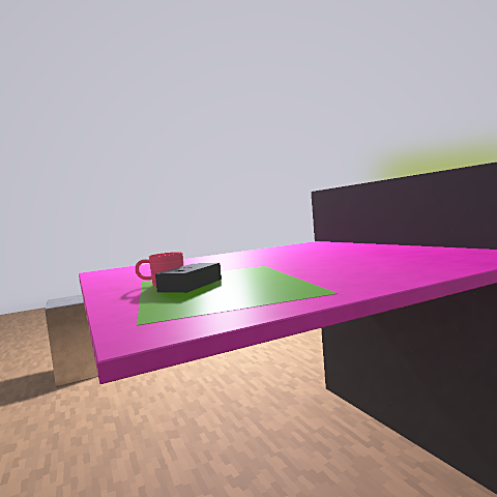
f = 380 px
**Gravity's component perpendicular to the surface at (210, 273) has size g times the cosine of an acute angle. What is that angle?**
~90°

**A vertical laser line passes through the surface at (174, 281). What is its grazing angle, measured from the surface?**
~0°

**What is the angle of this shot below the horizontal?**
~5°

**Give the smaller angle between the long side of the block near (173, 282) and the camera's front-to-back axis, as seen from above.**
~26°

